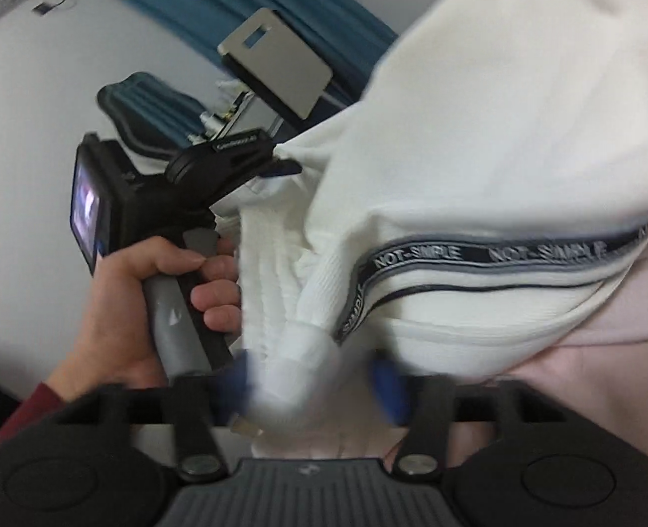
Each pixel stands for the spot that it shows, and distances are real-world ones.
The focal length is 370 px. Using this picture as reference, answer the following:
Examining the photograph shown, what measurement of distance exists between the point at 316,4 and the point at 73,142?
125.1cm

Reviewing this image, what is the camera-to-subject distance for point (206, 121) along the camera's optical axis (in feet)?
5.304

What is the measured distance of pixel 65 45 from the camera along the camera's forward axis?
1.314 metres

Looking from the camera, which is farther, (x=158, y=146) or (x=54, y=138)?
(x=158, y=146)

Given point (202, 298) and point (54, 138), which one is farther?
point (54, 138)

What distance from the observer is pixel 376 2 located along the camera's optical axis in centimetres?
137.1

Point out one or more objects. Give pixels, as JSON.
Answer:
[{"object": "white knit garment", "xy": [494, 171]}]

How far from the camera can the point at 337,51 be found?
1565mm

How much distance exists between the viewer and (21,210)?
1.128 meters

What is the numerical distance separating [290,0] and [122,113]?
940 mm

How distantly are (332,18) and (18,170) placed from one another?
153.6cm

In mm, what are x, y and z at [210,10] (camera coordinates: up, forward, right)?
(1330, 1544, -580)

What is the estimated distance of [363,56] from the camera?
5.077 ft

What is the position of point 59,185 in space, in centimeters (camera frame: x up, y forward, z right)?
(34.1, 125.4, -111.2)

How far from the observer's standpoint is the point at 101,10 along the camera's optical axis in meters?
1.450

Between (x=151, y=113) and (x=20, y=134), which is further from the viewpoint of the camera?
(x=151, y=113)

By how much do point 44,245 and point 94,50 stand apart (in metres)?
1.068

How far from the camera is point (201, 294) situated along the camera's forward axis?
222 mm
